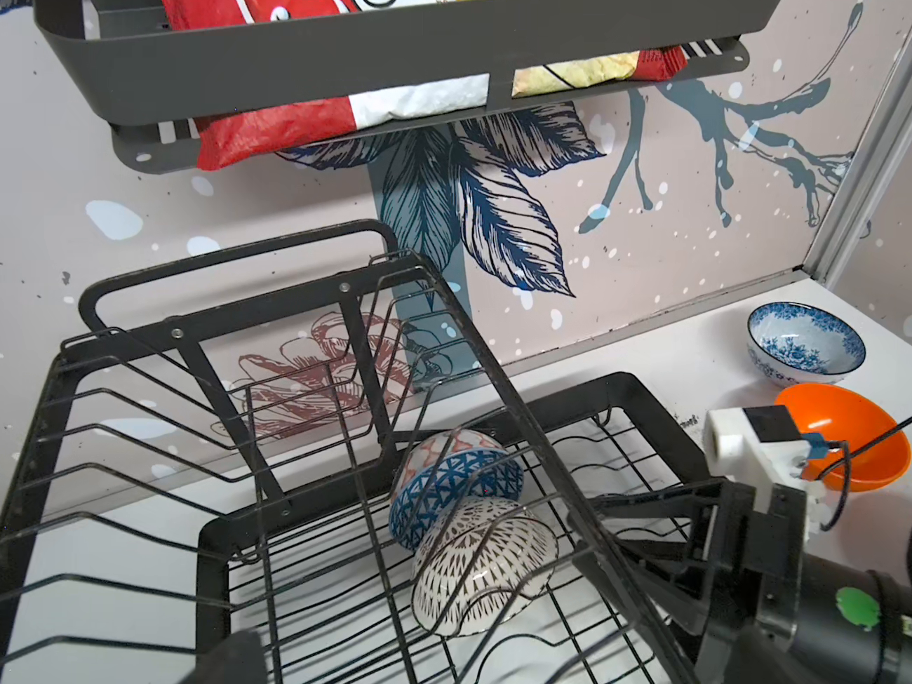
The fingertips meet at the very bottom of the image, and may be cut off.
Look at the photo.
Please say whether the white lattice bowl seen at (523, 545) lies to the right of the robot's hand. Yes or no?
yes
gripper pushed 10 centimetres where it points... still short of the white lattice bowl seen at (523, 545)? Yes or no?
yes
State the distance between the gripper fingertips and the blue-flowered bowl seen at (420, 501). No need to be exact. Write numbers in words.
twenty-six centimetres
